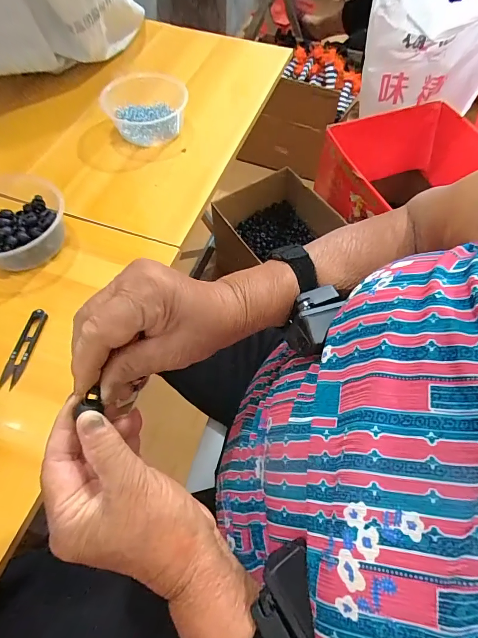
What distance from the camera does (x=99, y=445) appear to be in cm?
21.6

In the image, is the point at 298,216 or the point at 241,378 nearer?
the point at 241,378

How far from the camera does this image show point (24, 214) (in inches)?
20.56

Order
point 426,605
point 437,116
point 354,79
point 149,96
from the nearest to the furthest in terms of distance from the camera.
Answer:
point 426,605, point 149,96, point 437,116, point 354,79

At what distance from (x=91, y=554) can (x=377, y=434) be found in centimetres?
17.4

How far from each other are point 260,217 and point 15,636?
0.955 meters

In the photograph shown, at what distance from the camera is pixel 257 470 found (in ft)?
0.900

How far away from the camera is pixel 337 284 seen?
11.42 inches

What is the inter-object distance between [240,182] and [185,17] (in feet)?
2.678

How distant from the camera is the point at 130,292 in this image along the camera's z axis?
213 mm

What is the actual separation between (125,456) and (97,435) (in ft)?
0.073

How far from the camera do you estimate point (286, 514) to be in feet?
0.730

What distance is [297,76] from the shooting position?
116.5 cm

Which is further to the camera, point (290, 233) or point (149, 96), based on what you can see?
point (290, 233)

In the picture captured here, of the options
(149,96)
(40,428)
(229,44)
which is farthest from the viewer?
(229,44)

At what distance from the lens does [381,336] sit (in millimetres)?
201

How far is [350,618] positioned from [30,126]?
806 mm

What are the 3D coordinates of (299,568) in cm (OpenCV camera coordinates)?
(3.5, 14.2, 19.1)

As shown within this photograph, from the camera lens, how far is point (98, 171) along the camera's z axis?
60.7 centimetres

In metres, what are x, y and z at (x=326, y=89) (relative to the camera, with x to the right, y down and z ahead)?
(0.277, -0.717, 1.139)

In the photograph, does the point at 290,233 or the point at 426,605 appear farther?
the point at 290,233

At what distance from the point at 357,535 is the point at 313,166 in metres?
1.353

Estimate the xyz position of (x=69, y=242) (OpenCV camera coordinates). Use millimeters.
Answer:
(-245, -110, 529)
